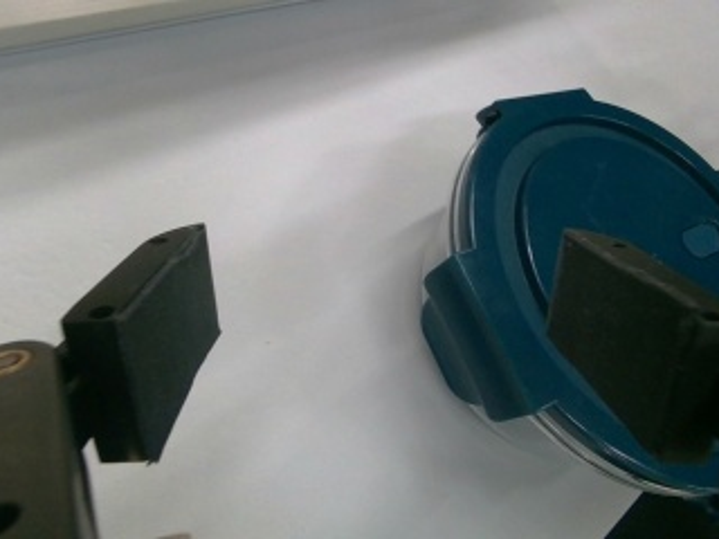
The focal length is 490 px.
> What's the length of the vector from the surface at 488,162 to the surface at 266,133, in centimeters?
10.7 cm
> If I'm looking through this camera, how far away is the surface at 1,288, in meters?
0.161 m
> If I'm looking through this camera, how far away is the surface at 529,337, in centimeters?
14.2 cm
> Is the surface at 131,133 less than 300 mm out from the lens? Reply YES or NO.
YES
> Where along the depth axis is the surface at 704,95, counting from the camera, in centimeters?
37.8 cm
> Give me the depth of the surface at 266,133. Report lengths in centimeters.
22.4 cm
